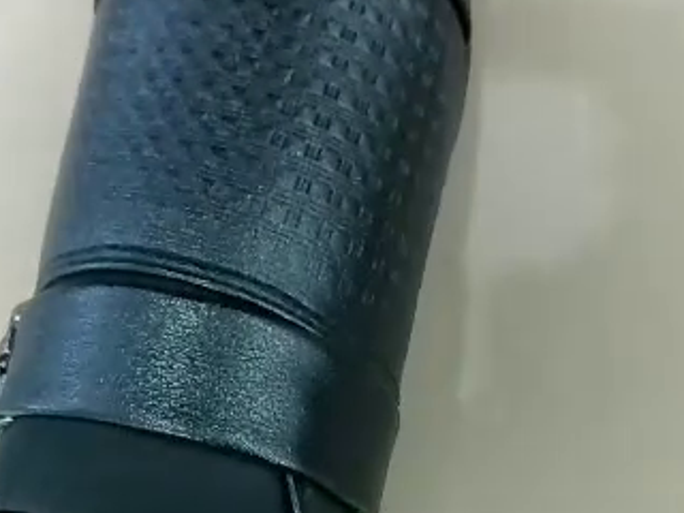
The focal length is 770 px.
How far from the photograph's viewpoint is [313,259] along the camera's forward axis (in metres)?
0.113

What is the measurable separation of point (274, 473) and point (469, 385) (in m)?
0.100

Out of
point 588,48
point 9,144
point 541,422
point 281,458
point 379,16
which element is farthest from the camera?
point 9,144

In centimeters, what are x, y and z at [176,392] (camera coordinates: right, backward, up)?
(-2.2, -10.1, -1.8)

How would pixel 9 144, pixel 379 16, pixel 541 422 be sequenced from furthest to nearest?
pixel 9 144, pixel 541 422, pixel 379 16

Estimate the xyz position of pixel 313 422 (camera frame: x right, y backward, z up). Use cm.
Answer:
(-0.4, -10.6, -2.3)

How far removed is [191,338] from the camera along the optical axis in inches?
4.08

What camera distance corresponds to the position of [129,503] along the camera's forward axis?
9.6cm

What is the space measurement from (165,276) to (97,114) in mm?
34

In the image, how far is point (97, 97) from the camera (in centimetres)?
12.5

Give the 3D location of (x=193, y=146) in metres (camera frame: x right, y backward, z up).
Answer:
(-0.022, -0.114, 0.017)

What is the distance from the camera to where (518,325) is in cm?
18.6

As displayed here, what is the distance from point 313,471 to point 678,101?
12.2 centimetres

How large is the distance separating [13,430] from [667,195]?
14.6cm

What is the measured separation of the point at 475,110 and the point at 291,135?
0.246 ft

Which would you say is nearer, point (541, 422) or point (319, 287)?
point (319, 287)

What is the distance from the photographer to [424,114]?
13.1cm

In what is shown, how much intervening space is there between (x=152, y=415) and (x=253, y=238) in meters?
0.029

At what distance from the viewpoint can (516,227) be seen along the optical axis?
0.595 ft

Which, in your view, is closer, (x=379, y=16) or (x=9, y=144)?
(x=379, y=16)

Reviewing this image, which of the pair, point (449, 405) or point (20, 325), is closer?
point (20, 325)

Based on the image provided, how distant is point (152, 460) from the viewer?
9.8 centimetres

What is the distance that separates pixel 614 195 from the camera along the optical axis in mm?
174
